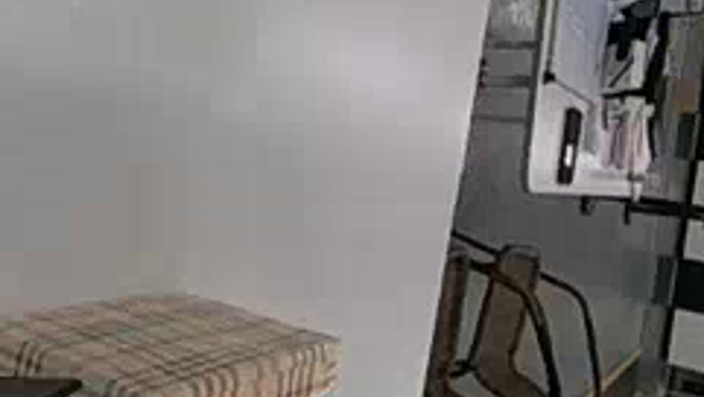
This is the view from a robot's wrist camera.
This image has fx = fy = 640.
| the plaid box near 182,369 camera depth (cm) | 22 |
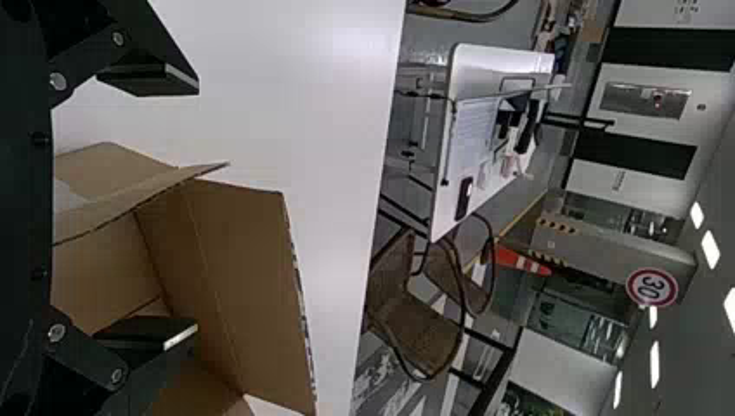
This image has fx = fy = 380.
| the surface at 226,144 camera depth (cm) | 37 |
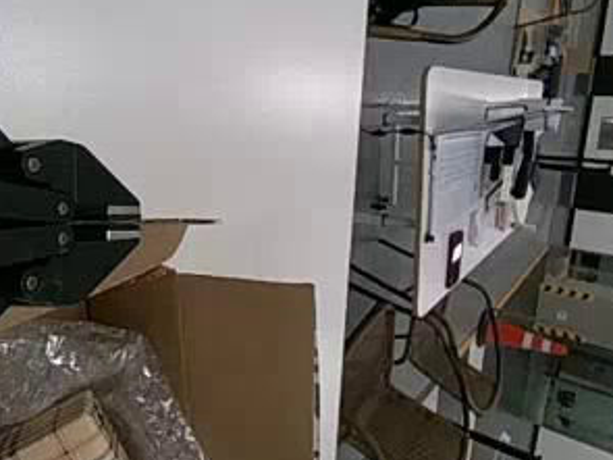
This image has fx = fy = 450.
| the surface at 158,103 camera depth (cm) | 32 |
